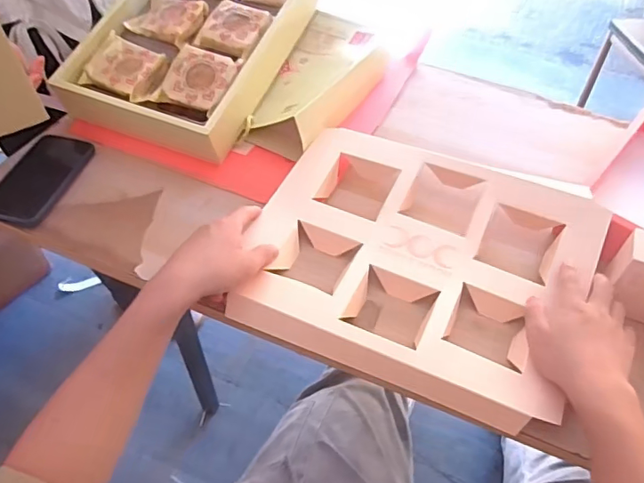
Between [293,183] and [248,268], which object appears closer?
[248,268]

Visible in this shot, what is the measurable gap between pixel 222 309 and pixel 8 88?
314 millimetres

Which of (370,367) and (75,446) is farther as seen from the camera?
(370,367)

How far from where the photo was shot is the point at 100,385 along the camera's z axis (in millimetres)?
463

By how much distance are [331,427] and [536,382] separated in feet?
1.050

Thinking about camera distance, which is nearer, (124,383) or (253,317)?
(124,383)

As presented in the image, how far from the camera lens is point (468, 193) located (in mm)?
677

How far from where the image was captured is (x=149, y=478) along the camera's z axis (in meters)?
1.106

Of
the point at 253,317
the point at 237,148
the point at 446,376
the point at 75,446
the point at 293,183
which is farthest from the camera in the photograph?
the point at 237,148

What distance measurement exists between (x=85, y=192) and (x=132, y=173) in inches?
2.41

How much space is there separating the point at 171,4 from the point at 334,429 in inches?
25.67

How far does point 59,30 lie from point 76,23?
25mm

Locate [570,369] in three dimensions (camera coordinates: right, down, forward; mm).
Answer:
(232, 120, 463)

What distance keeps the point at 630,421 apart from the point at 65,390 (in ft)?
1.603

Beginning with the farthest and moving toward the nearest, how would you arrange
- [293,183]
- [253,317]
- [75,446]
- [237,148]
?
[237,148]
[293,183]
[253,317]
[75,446]

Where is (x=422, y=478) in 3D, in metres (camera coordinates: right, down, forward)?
(0.232, 0.541, 1.130)

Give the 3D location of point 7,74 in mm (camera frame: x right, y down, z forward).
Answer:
(-316, -167, 551)

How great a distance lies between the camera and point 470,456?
1.162 meters

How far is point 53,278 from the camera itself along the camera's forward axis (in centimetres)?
144.8

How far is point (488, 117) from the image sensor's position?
79.8 centimetres

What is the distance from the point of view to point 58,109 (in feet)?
2.489

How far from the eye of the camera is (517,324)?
0.555 metres

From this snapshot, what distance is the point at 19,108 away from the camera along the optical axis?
22.90 inches
